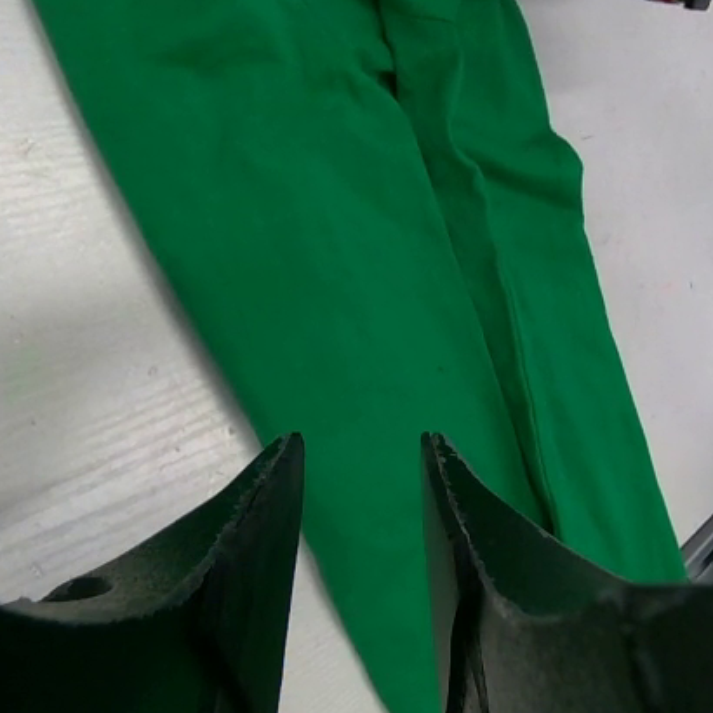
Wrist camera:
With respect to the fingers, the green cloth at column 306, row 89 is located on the left.
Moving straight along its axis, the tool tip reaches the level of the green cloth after 15 centimeters.
